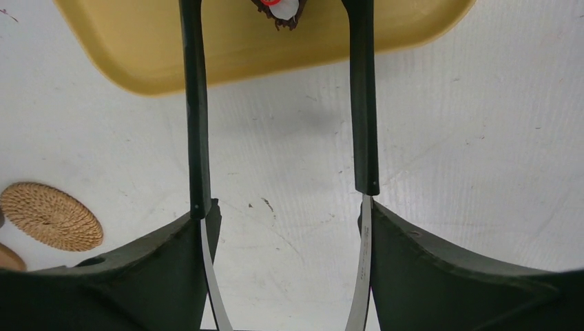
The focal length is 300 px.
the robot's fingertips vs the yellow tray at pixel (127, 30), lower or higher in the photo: lower
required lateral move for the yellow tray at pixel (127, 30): left
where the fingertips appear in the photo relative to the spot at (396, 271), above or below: above
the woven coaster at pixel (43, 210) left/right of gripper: left
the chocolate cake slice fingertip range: 8.5 cm
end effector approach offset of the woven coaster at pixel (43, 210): 7.2 cm
